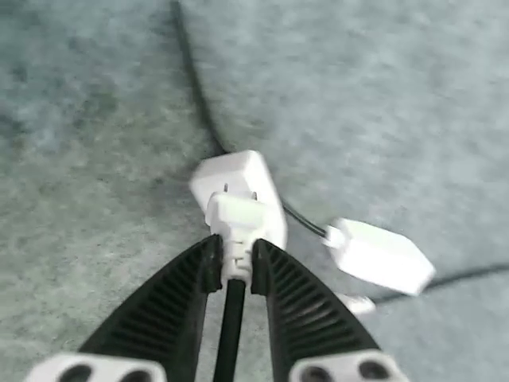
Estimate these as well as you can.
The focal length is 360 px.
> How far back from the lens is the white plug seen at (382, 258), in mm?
about 188 mm
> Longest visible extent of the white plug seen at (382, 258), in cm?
about 6.4 cm
